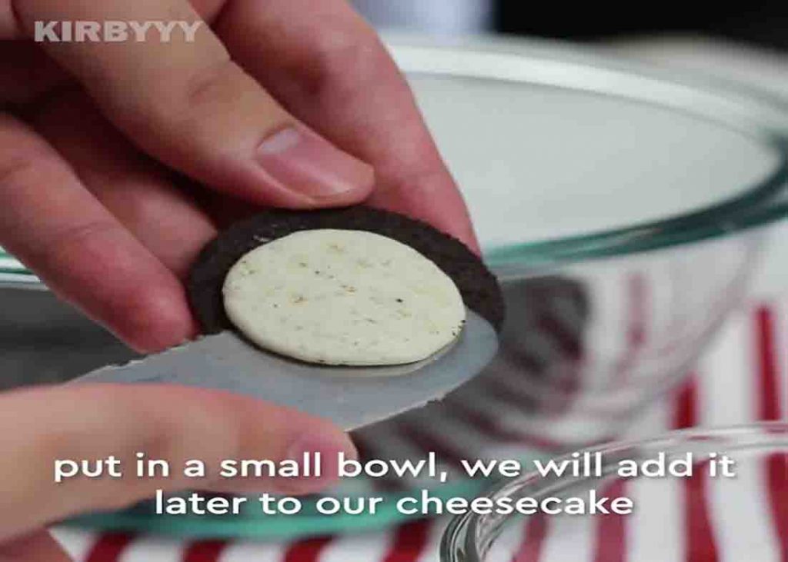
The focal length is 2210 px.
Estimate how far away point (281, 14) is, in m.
0.379
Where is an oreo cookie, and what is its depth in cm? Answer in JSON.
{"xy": [345, 218], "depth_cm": 33.7}
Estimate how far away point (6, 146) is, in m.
0.367
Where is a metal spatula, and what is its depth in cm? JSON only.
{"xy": [313, 382], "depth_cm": 29.3}
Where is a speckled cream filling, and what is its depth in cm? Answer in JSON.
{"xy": [343, 300], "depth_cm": 31.1}
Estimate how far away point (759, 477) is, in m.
0.312
